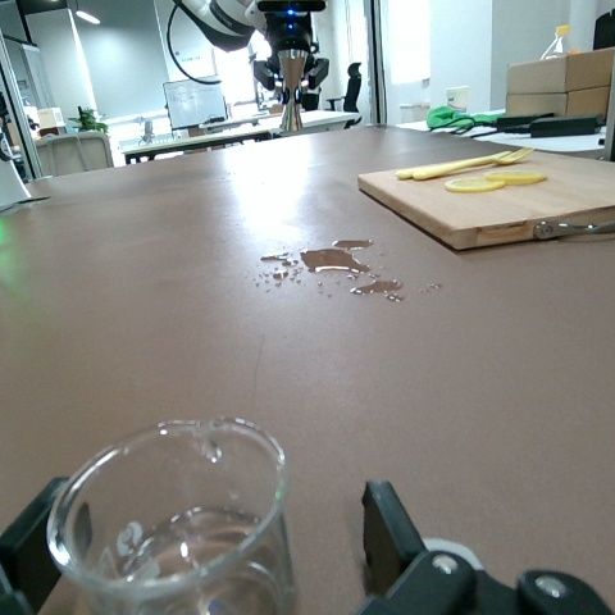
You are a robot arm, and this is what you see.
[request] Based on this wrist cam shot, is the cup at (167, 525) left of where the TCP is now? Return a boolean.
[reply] true
